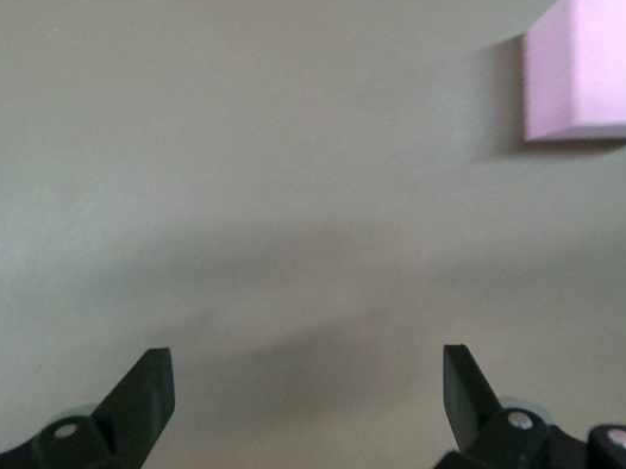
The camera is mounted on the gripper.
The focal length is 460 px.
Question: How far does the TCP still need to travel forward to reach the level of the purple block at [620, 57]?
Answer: approximately 1.4 inches

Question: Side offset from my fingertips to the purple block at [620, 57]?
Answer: right 5.0 inches

